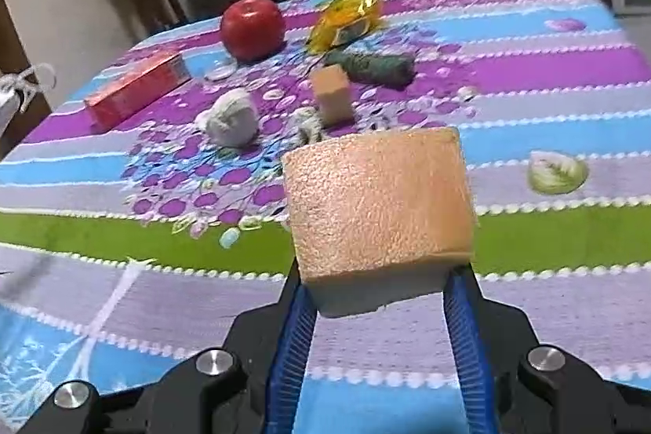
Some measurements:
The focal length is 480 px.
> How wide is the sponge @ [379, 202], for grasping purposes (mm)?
43 mm
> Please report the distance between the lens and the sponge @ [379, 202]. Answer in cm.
11.4 cm
